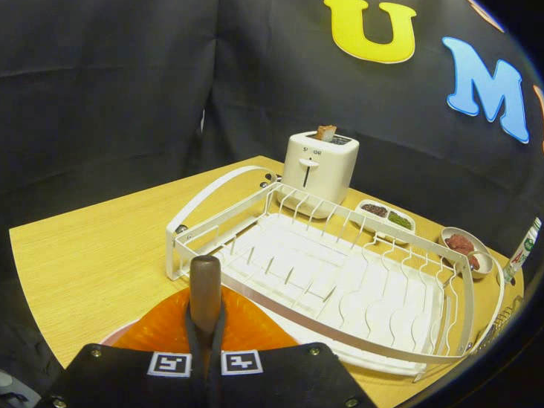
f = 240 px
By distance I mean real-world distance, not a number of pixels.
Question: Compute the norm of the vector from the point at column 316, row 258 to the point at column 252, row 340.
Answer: 0.285 meters

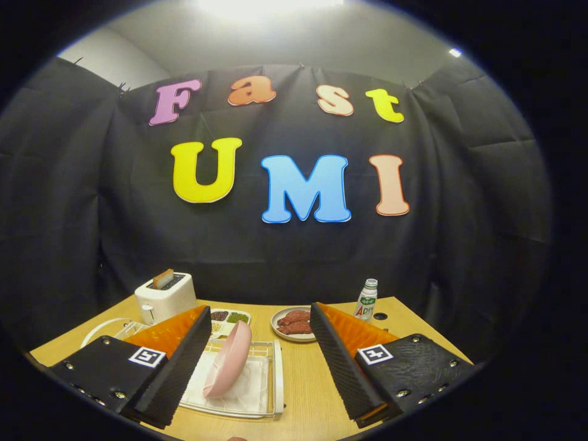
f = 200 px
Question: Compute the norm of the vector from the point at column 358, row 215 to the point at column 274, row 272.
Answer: 0.412 meters

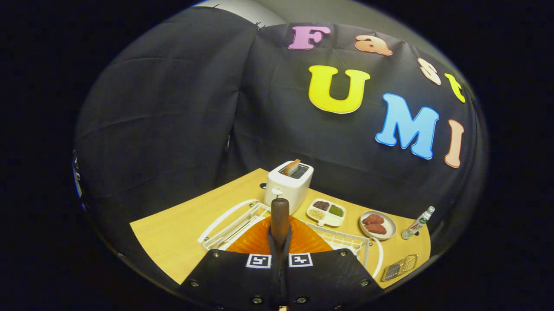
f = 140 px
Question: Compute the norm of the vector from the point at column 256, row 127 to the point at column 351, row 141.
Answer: 0.562 meters

